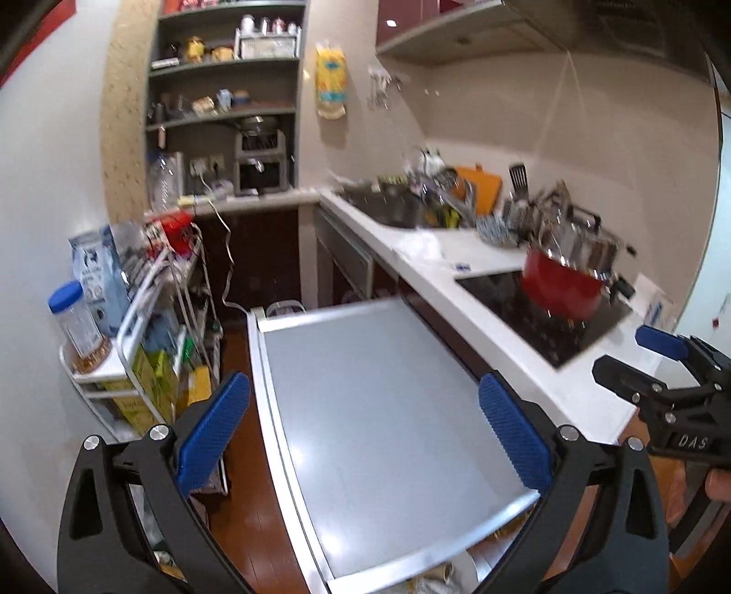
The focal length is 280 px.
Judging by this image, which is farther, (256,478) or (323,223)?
(323,223)

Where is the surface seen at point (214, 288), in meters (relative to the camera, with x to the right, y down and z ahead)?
(-0.794, -0.056, 1.366)

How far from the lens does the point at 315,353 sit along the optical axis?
1.752 ft

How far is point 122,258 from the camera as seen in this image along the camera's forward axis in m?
0.538

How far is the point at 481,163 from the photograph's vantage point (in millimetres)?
1075

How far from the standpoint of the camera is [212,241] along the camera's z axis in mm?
1234

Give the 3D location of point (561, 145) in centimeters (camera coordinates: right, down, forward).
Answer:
(68.8, -52.9, 68.0)

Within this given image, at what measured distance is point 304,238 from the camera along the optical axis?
4.814 ft

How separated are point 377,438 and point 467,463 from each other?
142 millimetres

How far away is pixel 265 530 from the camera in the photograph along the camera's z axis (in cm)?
69.6

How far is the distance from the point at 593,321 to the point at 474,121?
3.396 ft

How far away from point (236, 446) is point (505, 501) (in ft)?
3.524

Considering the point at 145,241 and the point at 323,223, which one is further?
the point at 323,223

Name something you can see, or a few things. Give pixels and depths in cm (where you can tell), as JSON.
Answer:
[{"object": "grey metal table", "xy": [389, 411], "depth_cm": 42.7}, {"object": "wire cart", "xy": [151, 329]}, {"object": "white kitchen counter", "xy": [480, 320], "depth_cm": 44.8}, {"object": "black cooktop", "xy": [539, 311], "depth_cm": 46.7}, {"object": "sink", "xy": [384, 206], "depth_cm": 124.1}, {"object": "blue-lidded jar", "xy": [78, 325]}]

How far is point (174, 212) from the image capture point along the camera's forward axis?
39.73 inches

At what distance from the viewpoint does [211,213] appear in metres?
1.149

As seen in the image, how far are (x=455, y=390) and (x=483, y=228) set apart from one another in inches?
21.21

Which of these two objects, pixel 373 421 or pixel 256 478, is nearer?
pixel 373 421
